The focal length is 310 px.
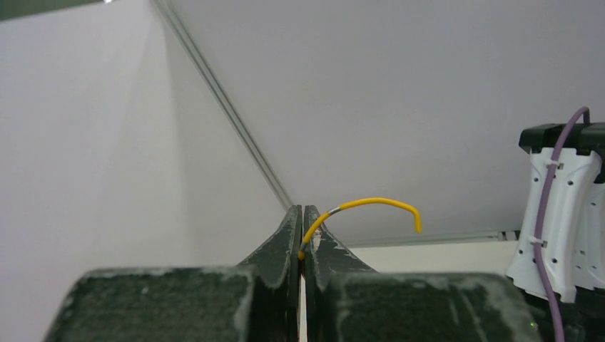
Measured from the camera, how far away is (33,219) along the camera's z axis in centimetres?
53.5

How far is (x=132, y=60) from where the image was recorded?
2.366ft

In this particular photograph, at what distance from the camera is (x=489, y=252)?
2.554 feet

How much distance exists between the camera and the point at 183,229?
0.77 meters

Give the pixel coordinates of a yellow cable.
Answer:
[378, 200]

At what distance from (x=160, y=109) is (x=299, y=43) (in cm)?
38.2

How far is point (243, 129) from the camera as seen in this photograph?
3.213 ft

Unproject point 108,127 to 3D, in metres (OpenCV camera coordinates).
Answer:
(-0.429, -0.097, 0.657)

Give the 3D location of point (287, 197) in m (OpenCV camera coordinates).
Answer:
(-0.071, 0.089, 1.110)

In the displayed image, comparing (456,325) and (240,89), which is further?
(240,89)

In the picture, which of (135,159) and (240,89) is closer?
(135,159)

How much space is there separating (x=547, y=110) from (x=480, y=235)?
375mm

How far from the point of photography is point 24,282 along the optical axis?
0.52m

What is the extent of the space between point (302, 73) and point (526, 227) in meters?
0.61

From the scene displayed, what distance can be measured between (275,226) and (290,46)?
0.58 meters

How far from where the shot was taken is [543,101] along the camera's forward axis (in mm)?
644

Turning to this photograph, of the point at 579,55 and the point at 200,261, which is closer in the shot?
the point at 579,55

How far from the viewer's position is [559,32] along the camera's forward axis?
56.6 cm
